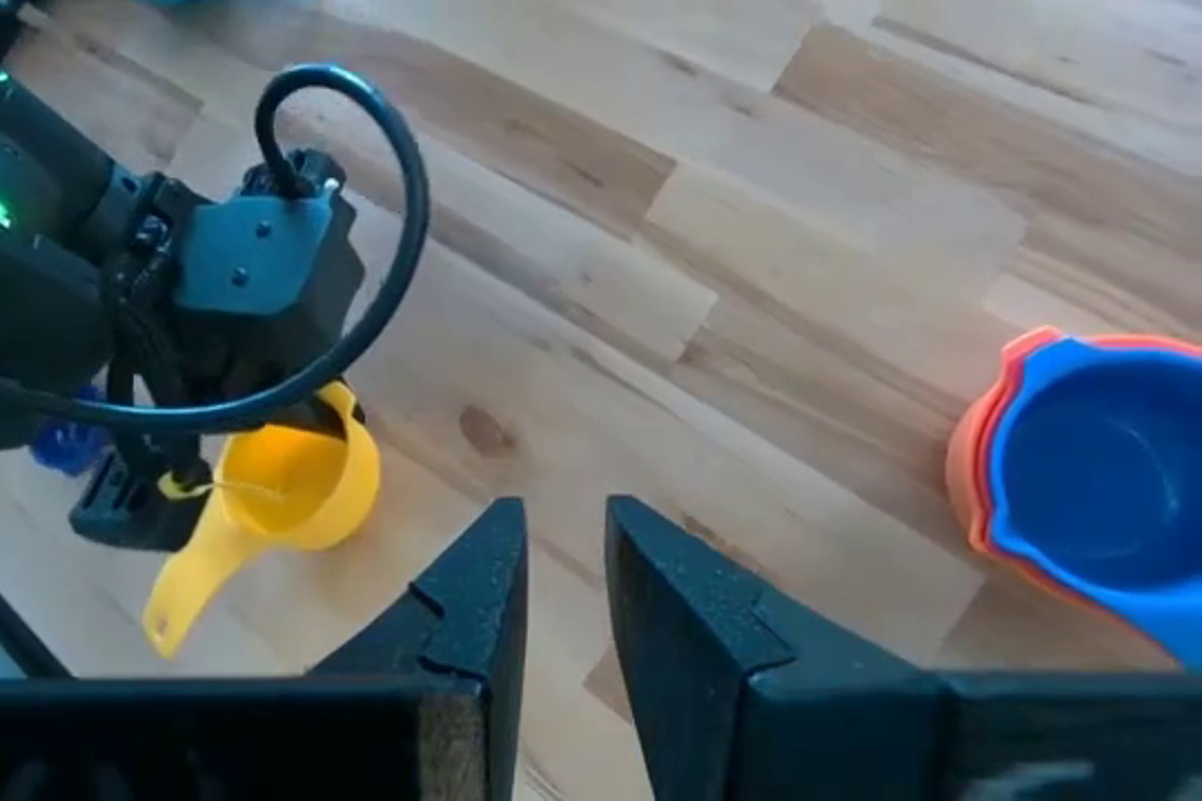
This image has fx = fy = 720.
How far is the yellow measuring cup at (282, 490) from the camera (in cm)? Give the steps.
Real size ≈ 11.2 cm
Opposite edges: (159, 574), (367, 434)
Apparent size = √((367 − 159)² + (574 − 434)²) = 251 px
Depth = focal length × real size / apparent size = 720 × 11.2 / 251 = 32.1 cm
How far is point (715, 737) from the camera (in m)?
0.066
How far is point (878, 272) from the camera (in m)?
0.298
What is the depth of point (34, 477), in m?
0.439
